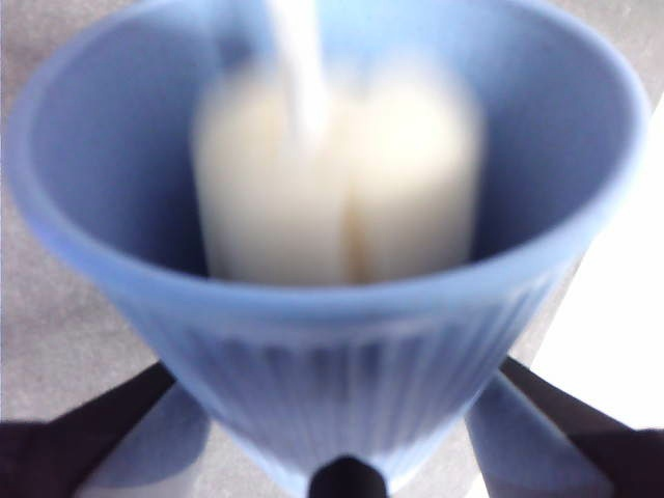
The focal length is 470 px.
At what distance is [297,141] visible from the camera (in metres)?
0.106

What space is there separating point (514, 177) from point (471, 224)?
0.063 feet

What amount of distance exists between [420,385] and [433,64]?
0.203ft

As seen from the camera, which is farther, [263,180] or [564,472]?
[263,180]

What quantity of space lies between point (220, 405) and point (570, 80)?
0.244 ft

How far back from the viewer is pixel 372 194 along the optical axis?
0.109 meters

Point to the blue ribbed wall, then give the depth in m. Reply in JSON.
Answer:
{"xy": [342, 354], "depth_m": 0.053}

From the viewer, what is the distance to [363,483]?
0.228 ft

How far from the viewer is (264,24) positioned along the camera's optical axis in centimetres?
9.0

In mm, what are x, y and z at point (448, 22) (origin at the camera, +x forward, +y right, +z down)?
(85, 20, -41)

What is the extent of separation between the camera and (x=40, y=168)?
0.200 feet

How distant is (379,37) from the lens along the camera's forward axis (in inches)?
3.61

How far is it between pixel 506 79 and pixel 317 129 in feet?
0.133

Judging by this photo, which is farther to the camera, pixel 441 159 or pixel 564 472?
pixel 441 159

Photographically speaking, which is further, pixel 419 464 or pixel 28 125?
pixel 419 464

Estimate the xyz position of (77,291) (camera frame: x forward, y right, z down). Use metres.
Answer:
(0.170, -0.095, 0.016)

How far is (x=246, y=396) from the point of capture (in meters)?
0.066

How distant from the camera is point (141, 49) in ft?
0.265
